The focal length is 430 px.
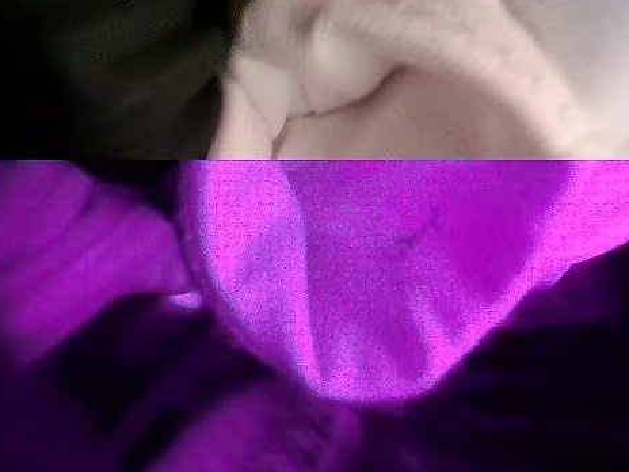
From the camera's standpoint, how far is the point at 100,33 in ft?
0.19

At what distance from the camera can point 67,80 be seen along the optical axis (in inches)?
2.28

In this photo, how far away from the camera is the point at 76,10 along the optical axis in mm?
57

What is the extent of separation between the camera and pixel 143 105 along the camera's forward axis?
6.4 cm

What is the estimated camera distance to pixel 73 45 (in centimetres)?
5.7

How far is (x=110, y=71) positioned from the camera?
60 mm

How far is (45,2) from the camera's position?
56 mm
